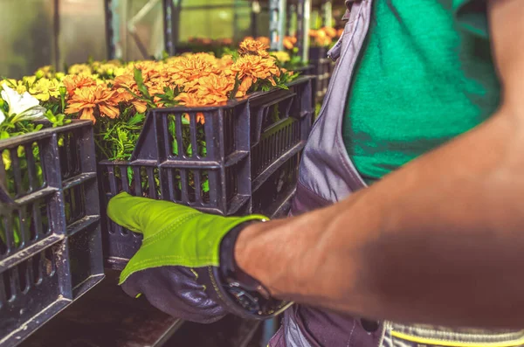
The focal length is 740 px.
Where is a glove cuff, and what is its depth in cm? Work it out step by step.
Position in the image: (243, 283)
Endpoints: (221, 241), (262, 319)
Size in pixels = √((262 − 221)² + (319 − 241)²) = 88 px
Real size ≈ 9.9 cm
Depth = focal length × real size / size in pixels = 740 × 9.9 / 88 = 83.2 cm
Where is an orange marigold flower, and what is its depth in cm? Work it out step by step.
Position in the image: (93, 102)
Endpoints: (67, 105), (118, 101)
Size in pixels = √((118 − 67)² + (105 − 101)²) = 51 px
Real size ≈ 7.3 cm
Depth = focal length × real size / size in pixels = 740 × 7.3 / 51 = 105.9 cm
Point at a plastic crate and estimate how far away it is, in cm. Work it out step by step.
Position in the image: (221, 164)
Endpoints: (104, 210), (312, 107)
Size in pixels = √((312 − 104)² + (210 − 107)²) = 232 px
Real size ≈ 34.1 cm
Depth = focal length × real size / size in pixels = 740 × 34.1 / 232 = 108.8 cm
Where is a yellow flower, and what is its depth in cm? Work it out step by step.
Position in the image: (77, 82)
Endpoints: (64, 85), (94, 80)
Size in pixels = √((94 − 64)² + (85 − 80)²) = 30 px
Real size ≈ 4.6 cm
Depth = focal length × real size / size in pixels = 740 × 4.6 / 30 = 113.5 cm
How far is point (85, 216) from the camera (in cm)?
101.1
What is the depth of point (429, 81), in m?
0.80
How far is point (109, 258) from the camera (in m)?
1.10
